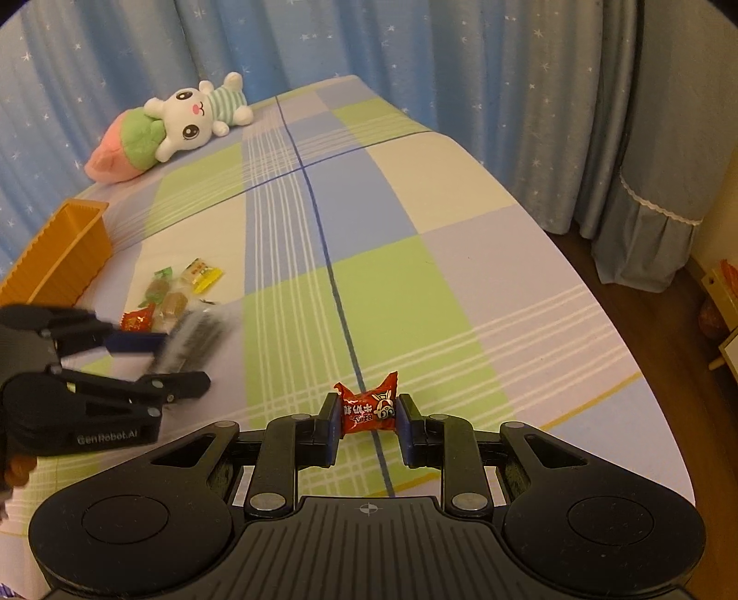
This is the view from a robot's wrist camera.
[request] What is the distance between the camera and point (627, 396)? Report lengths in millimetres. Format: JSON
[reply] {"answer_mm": 159}
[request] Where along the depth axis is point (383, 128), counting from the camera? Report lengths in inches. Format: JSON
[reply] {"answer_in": 15.6}
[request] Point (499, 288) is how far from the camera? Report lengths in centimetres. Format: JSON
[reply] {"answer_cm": 22.3}
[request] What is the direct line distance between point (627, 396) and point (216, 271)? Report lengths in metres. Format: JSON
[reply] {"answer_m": 0.325}
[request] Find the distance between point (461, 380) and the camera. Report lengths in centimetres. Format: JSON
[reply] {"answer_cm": 19.1}
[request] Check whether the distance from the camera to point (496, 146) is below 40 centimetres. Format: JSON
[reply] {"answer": false}
